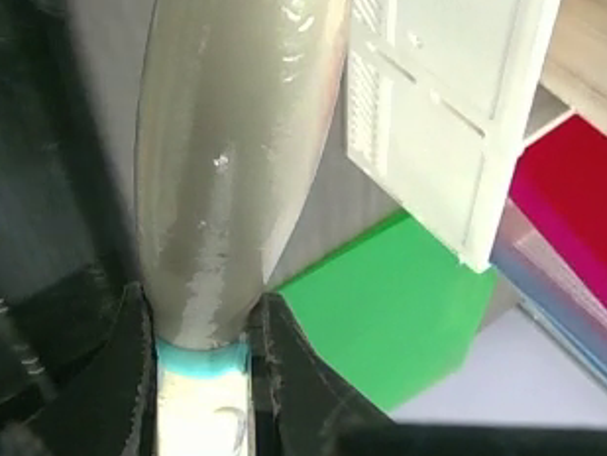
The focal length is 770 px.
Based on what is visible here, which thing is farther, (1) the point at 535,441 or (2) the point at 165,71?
(2) the point at 165,71

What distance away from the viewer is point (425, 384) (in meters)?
0.73

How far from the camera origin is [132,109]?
0.871ft

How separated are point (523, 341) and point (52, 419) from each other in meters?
0.82

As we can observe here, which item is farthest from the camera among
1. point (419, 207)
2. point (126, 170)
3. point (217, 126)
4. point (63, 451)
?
point (419, 207)

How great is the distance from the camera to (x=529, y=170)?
1.006 feet

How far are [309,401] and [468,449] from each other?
54mm

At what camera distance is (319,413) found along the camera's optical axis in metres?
0.09

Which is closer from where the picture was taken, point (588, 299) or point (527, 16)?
point (527, 16)

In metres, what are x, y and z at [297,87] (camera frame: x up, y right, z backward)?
(0.017, -0.001, -0.095)

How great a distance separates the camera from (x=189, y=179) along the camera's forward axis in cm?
10.5

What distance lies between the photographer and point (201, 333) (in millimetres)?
133

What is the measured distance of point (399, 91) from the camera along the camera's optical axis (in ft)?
1.02

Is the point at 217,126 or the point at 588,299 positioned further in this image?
the point at 588,299

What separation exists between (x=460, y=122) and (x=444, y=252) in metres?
0.26

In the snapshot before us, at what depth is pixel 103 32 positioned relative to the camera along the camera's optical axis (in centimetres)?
23.6

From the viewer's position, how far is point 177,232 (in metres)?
0.11

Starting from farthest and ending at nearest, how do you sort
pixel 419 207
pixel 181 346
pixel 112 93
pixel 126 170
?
1. pixel 419 207
2. pixel 126 170
3. pixel 112 93
4. pixel 181 346

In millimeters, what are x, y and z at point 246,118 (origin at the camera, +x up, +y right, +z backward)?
(14, -7, -97)

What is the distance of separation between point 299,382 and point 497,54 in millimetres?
177

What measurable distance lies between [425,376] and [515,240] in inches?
15.51

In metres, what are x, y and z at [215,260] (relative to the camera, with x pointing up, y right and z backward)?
(-0.005, -0.014, -0.118)

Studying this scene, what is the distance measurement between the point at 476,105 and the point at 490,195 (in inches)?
1.60
